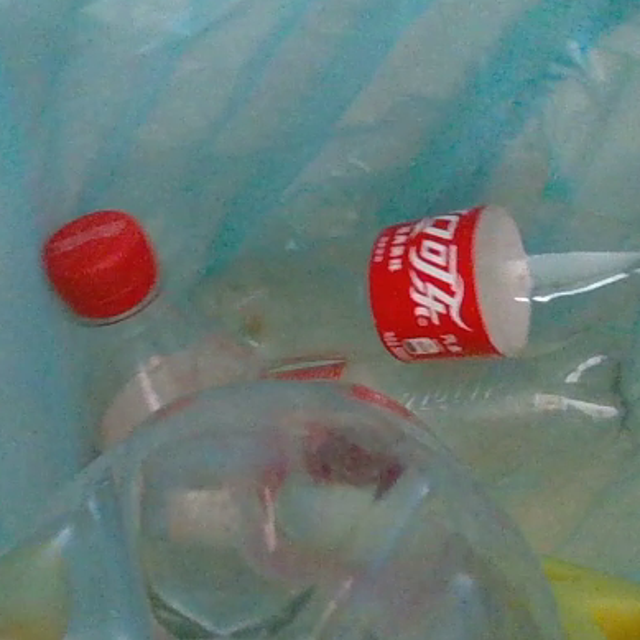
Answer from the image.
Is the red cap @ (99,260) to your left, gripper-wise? yes
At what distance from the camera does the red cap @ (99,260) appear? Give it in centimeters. about 17.2 cm
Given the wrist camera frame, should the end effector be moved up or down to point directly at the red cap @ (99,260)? up
